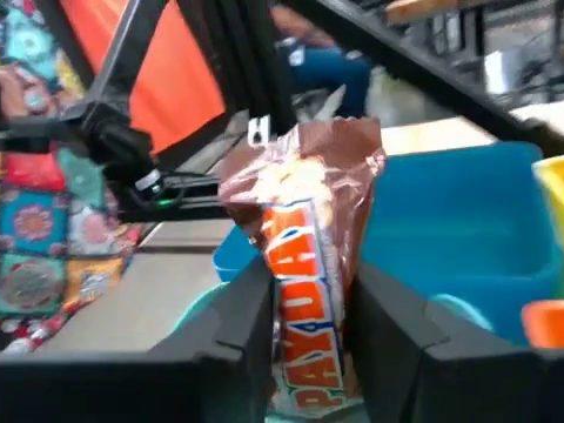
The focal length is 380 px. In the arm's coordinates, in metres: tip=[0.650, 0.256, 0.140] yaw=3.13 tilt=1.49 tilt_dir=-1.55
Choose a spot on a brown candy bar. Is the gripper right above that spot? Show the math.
Brown candy bar: at (306, 254)
Going straight down, the gripper lands at: (302, 274)
Error right in the picture ≈ 0.005 m
Error up in the picture ≈ -0.020 m (measured parallel to the ground, though from here the point appears above the landing spot)
Picture right, in the arm's axes = (cos(yaw), sin(yaw)) = (cos(3.13), sin(3.13)) = (-1.000, 0.012)
Picture up, in the arm's axes = (-sin(yaw), cos(yaw)) = (-0.012, -1.000)
Move = error right × picture right + error up × picture up = 0.005 × (-1.000, 0.012) + (-0.020) × (-0.012, -1.000) = (-0.005, 0.020) m
Goal = tip + move = (0.650, 0.256) + (-0.005, 0.020) = (0.645, 0.276) m
Distance to move = √((-0.005)² + 0.020²) = 0.021 m
Lined up (within 0.02 m)? 0.021 ≥ 0.02, so no
